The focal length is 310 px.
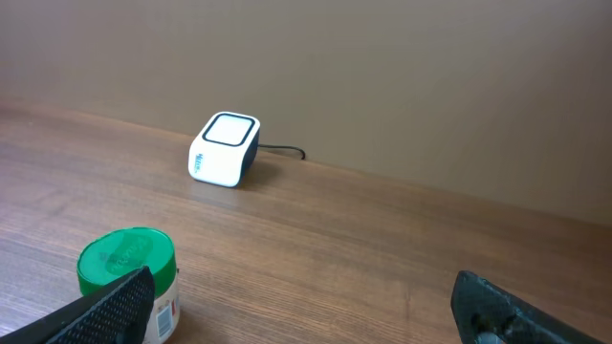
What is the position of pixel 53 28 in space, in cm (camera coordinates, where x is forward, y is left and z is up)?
(65.1, 52.9, 30.3)

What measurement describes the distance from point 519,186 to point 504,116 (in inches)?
5.74

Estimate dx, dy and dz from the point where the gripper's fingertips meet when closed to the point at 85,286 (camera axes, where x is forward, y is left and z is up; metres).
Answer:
(0.112, 0.146, -0.043)

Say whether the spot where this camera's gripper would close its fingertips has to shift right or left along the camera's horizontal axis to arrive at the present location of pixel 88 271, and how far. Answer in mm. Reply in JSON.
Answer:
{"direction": "left", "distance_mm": 147}

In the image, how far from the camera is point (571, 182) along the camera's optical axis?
55.9 centimetres

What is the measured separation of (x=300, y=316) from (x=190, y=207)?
0.227m

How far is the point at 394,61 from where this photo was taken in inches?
21.25

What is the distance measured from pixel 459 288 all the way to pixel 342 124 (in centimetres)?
53.2

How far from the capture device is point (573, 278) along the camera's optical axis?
42.0 centimetres

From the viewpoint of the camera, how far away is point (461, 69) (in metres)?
0.522

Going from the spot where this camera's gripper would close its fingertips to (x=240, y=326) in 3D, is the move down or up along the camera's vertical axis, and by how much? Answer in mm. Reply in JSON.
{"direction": "down", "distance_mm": 109}

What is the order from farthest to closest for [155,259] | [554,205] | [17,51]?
[17,51] > [554,205] > [155,259]

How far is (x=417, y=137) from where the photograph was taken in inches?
23.03

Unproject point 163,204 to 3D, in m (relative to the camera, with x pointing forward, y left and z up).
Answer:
(0.438, 0.198, -0.048)

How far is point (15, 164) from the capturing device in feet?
1.567

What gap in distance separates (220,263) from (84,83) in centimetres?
60.3

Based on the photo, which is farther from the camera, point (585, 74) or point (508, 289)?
point (585, 74)

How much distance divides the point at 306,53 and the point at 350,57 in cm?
8.0

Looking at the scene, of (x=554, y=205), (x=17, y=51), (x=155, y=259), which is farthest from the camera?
(x=17, y=51)

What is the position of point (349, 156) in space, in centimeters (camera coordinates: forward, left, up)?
(63.0, -9.4, 3.0)

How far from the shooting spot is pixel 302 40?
1.830ft

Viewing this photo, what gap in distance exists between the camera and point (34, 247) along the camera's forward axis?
333mm

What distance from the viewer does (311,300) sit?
324 millimetres

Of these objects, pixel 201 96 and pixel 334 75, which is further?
pixel 201 96

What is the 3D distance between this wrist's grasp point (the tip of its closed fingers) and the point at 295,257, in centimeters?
29.5

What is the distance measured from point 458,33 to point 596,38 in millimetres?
194

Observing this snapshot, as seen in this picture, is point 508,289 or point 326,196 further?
point 326,196
